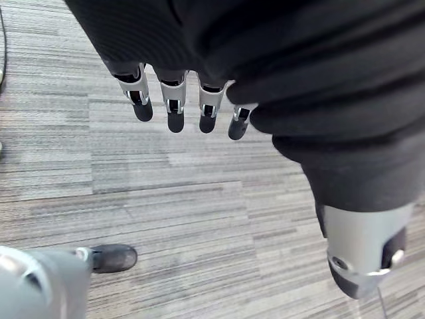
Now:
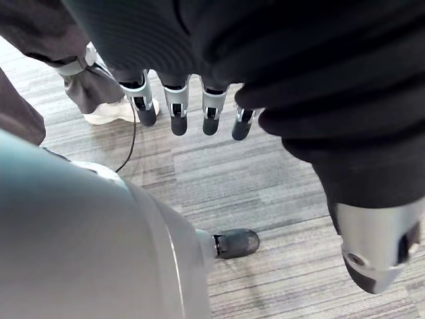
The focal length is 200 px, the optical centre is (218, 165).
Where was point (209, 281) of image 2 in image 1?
[105, 221]
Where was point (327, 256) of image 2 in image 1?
[208, 211]
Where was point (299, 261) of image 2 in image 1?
[187, 212]
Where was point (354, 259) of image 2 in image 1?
moved
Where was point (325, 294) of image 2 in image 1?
[199, 236]
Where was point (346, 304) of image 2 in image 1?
[212, 244]
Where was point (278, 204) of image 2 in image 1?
[182, 168]
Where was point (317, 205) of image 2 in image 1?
[212, 173]
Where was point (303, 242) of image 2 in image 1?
[193, 199]
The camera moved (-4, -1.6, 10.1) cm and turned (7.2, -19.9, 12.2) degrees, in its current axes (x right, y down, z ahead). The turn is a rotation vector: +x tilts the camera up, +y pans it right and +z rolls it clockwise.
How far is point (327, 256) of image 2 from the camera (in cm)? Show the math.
In image 1: (208, 211)
Lens distortion: small
With the camera's turn undone = (208, 211) rotated by (-7.2, 19.9, -12.2) degrees = (294, 235)
Disparity in x = 294 - 327 = -33 px
Pixels from centre = 294 - 218 = 76 px
Depth = (focal length * move right - pixels from centre * move ahead) / disparity = (200 * (-4) - 76 * 10.1) / (-33) = (-800 - 767.6) / (-33) = -1567.6 / (-33) = 47.5 cm
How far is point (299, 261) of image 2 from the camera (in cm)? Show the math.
In image 1: (187, 212)
Lens distortion: small
With the camera's turn undone = (187, 212) rotated by (-7.2, 19.9, -12.2) degrees = (271, 239)
Disparity in x = 271 - 299 = -28 px
Pixels from centre = 271 - 218 = 53 px
Depth = (focal length * move right - pixels from centre * move ahead) / disparity = (200 * (-4) - 53 * 10.1) / (-28) = (-800 - 535.3) / (-28) = -1335.3 / (-28) = 47.7 cm
